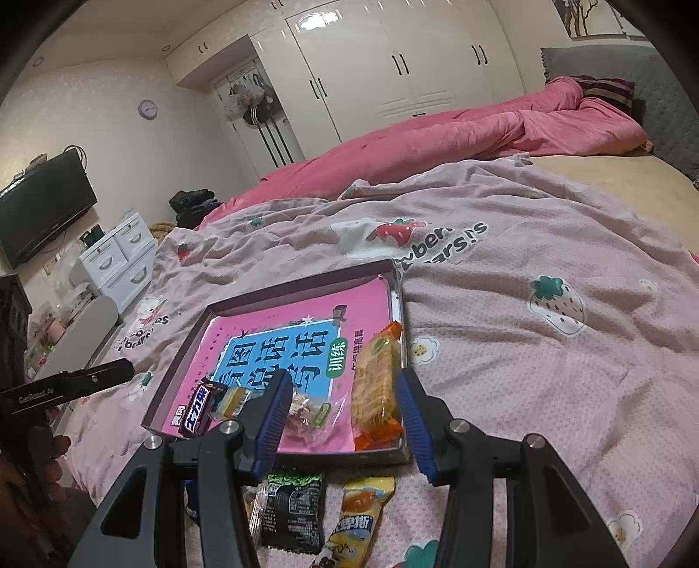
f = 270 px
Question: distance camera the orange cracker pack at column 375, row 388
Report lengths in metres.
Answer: Approximately 0.179 m

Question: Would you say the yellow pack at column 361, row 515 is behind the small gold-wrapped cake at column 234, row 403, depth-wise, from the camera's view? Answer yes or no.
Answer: No

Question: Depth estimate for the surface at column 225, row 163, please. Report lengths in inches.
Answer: Approximately 105.0 in

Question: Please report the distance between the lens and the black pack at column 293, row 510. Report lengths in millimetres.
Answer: Approximately 142 mm

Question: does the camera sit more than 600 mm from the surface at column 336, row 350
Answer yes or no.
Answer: No

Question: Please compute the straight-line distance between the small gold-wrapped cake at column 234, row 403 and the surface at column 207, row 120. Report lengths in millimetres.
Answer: Approximately 3493 mm

